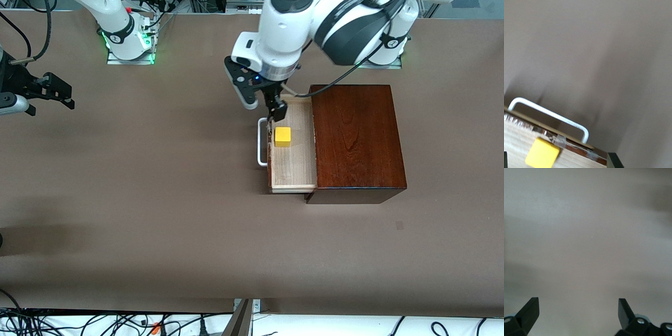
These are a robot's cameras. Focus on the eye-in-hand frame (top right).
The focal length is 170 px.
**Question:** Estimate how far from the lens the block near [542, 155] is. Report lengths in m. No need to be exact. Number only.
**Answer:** 0.30

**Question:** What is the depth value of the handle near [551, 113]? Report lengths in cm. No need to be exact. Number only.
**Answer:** 34

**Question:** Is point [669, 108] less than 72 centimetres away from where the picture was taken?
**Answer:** yes

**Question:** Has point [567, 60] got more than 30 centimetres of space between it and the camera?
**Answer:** yes

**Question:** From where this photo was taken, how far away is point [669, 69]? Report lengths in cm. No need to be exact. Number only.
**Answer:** 54

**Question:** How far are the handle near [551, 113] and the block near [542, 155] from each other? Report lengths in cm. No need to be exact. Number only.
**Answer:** 8

